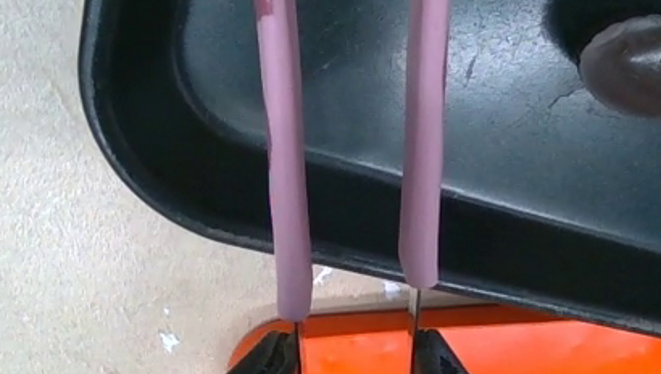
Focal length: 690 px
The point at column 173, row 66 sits 6.5 in from the camera.
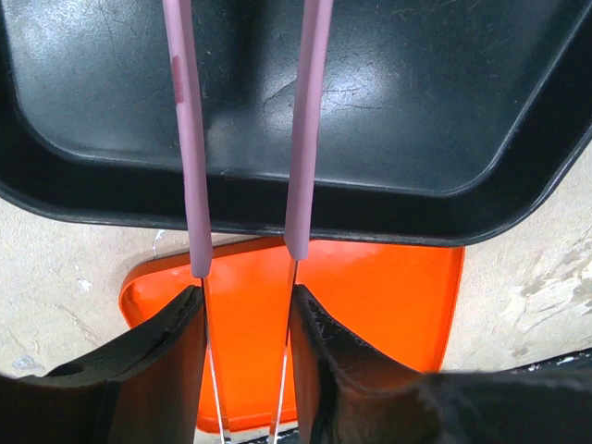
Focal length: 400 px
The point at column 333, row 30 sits 5.8 in from the camera.
